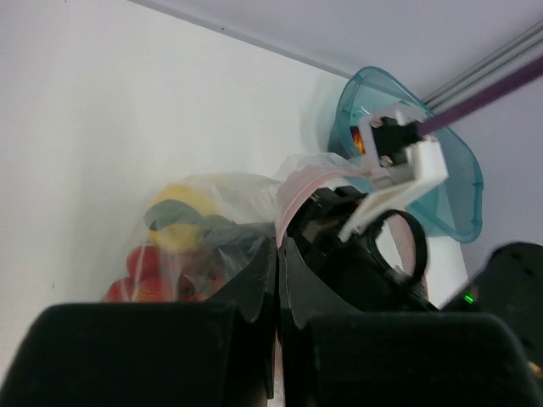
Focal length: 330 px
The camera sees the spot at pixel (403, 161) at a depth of 16.0 cm.
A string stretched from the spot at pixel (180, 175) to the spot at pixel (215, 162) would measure 5.8 cm.
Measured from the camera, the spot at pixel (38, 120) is 38.8 cm away.
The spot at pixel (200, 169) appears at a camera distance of 47.4 cm.
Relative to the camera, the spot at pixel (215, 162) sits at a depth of 48.9 cm.
